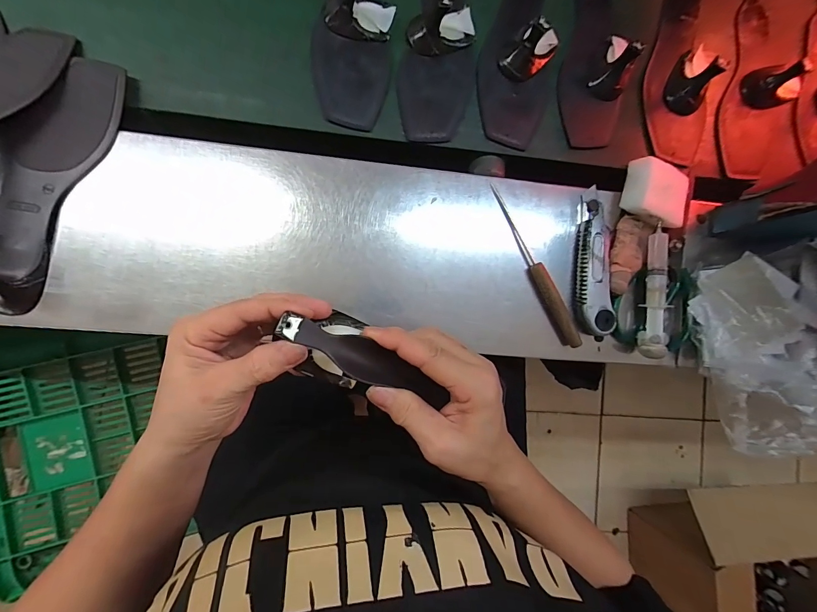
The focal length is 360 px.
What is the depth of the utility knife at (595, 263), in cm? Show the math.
Edge pixels: (589, 188), (600, 341)
Real size across the line of sight ≈ 17.1 cm
Size in pixels = √((600 - 589)² + (341 - 188)²) = 153 px
Distance = focal length × real size / size in pixels = 360 × 17.1 / 153 = 40.2 cm
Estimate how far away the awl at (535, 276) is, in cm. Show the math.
Edge pixels: (491, 184), (576, 347)
Real size across the line of sight ≈ 20.1 cm
Size in pixels = √((576 - 491)² + (347 - 184)²) = 184 px
Distance = focal length × real size / size in pixels = 360 × 20.1 / 184 = 39.3 cm
